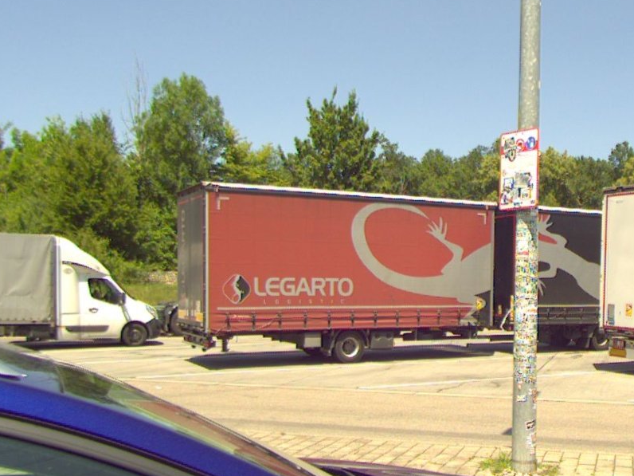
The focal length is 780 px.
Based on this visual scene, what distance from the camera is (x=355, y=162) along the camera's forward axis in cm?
4522

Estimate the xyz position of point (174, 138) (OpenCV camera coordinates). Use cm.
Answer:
(-729, -491, 4329)

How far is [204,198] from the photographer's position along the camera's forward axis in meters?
17.9

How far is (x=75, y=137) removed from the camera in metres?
39.6

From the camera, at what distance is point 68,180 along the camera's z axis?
3905 cm

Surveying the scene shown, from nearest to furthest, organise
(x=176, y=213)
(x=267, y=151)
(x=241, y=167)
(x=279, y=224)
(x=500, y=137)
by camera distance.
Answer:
(x=500, y=137) < (x=279, y=224) < (x=176, y=213) < (x=241, y=167) < (x=267, y=151)

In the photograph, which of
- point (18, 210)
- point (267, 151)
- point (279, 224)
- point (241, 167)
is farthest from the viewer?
point (267, 151)

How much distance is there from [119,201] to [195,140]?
587 centimetres

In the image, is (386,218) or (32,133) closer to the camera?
(386,218)

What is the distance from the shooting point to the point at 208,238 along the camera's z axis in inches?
703

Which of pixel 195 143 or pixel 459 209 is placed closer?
pixel 459 209

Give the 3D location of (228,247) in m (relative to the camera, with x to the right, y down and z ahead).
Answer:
(-1.90, 0.23, 18.02)

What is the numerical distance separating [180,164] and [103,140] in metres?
4.00

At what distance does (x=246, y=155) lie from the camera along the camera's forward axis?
45106 mm

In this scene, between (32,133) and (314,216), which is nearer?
(314,216)

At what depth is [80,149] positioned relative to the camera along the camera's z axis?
132 ft

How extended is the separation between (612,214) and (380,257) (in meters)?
5.72

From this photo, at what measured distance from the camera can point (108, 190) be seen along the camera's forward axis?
3953 centimetres

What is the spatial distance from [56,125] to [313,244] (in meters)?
33.3

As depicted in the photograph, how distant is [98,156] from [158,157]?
3.46m

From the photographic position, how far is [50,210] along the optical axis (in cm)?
4155

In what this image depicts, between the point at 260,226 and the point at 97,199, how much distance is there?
22018 mm

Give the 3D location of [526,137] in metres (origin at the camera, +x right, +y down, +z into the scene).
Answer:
(1.71, -0.79, 6.33)
